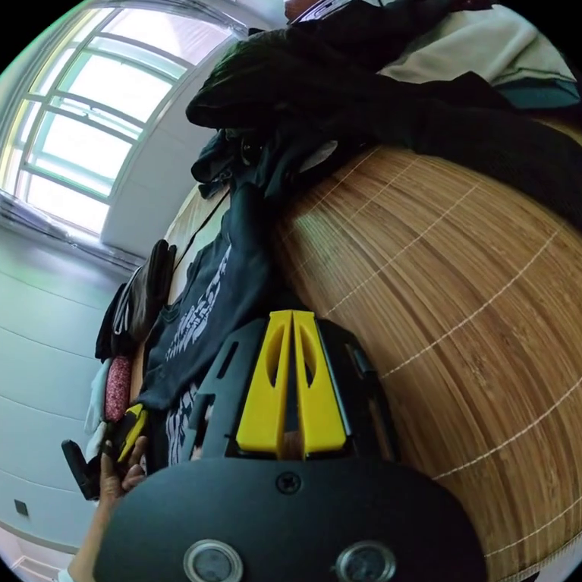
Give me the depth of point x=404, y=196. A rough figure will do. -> 0.17m.
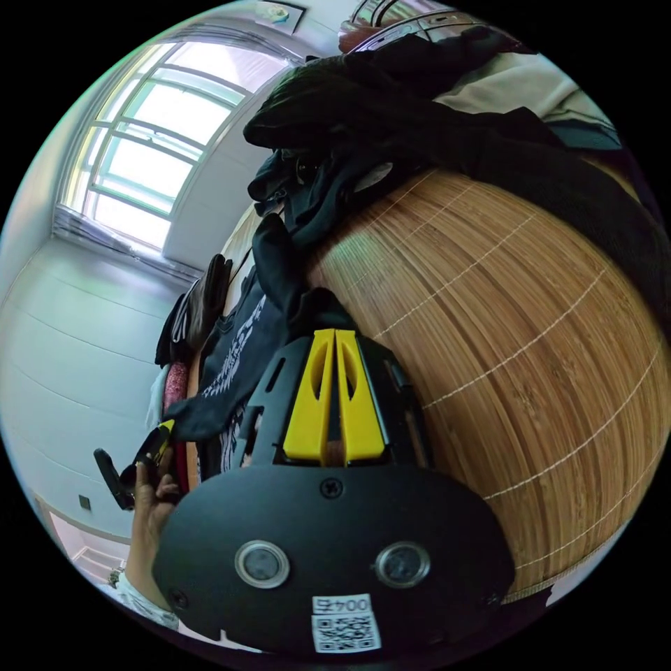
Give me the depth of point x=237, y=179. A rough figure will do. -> 1.40m.
